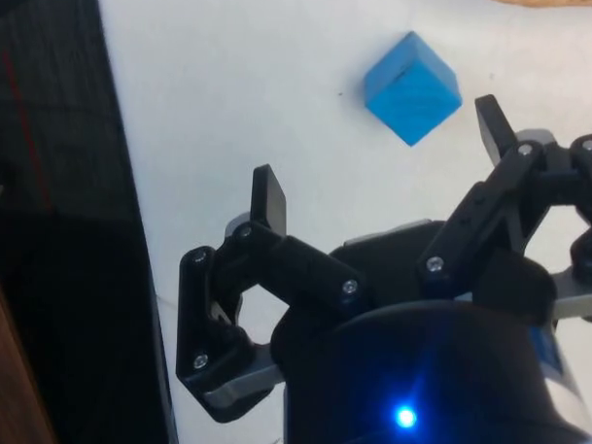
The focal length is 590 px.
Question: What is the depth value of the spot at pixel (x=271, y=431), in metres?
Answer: I'd say 0.763 m.

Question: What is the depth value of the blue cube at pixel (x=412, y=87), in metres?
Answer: I'd say 0.406 m.

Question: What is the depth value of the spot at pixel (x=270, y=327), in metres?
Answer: I'd say 0.644 m.

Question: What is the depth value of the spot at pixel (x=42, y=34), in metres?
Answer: I'd say 1.363 m.

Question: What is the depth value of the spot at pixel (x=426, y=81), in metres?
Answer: I'd say 0.402 m.

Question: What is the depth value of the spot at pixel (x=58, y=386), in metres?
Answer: I'd say 1.970 m.

